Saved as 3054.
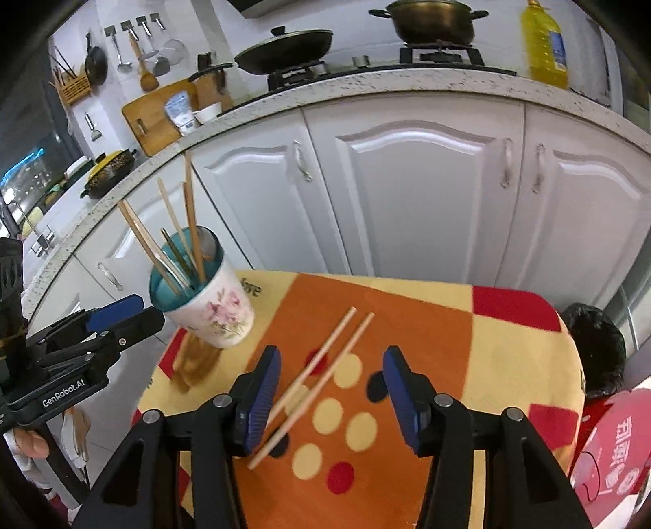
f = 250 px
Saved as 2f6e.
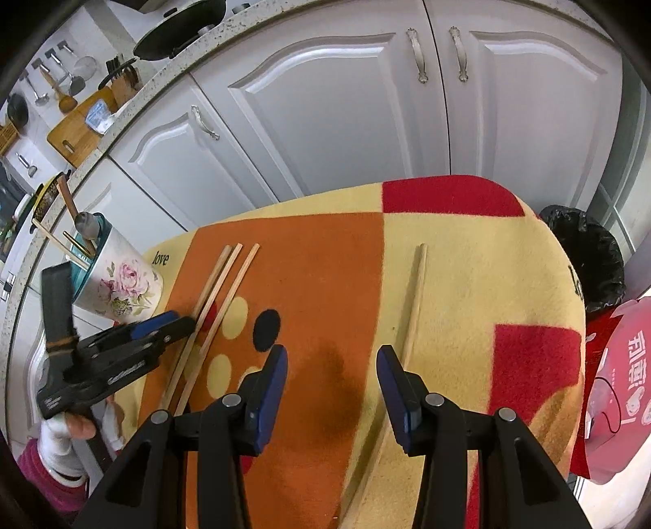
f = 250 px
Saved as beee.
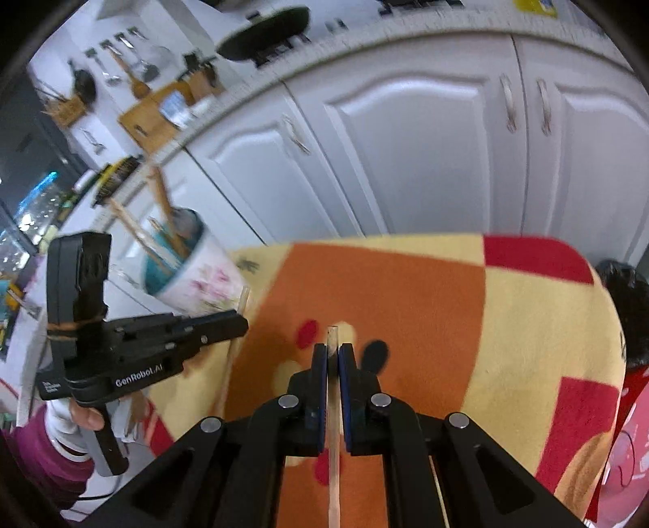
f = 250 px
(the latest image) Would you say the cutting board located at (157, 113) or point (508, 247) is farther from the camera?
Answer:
It's the cutting board located at (157, 113).
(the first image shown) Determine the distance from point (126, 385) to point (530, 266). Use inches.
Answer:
That's roughly 47.4 inches.
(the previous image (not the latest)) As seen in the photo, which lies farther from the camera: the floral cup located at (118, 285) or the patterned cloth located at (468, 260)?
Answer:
Farther: the floral cup
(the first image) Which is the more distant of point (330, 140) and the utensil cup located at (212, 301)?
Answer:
Point (330, 140) sits farther back.
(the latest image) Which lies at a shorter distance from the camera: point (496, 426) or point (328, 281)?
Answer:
Point (496, 426), I think.
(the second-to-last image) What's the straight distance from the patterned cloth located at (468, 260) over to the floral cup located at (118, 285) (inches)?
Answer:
Just about 14.2 inches.
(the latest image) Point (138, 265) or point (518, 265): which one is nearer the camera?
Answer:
Point (518, 265) is closer to the camera.
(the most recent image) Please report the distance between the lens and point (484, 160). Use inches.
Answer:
Roughly 14.7 inches.
